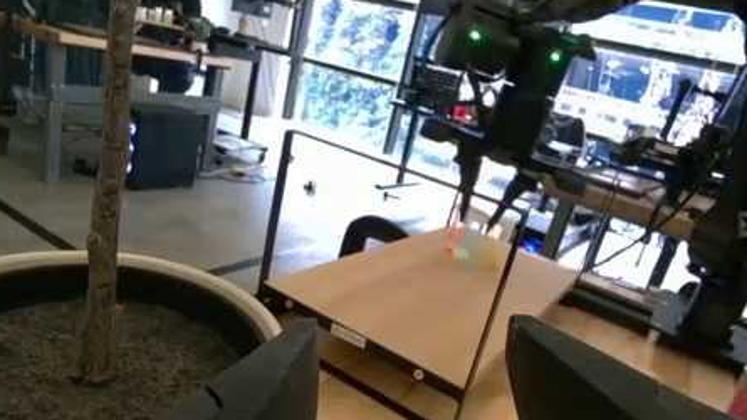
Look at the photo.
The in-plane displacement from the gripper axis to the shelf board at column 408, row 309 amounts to 0.030 m to the right and 0.166 m down.
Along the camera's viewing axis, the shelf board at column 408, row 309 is 0.495 m out.
